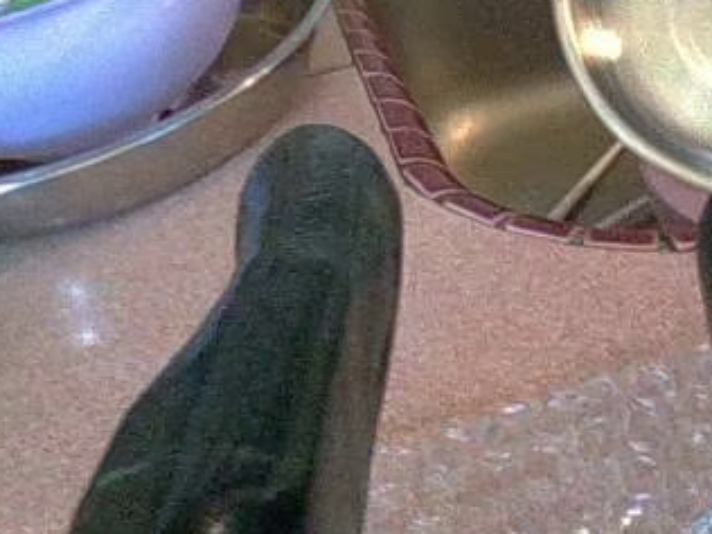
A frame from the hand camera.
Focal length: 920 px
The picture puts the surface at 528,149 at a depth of 20.1 in.
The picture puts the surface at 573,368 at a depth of 7.5 in.
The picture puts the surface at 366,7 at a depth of 14.9 in.
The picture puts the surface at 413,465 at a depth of 7.1 in.
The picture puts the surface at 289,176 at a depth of 3.7 in.
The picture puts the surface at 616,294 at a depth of 8.0 in.
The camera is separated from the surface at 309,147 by 4.0 in.
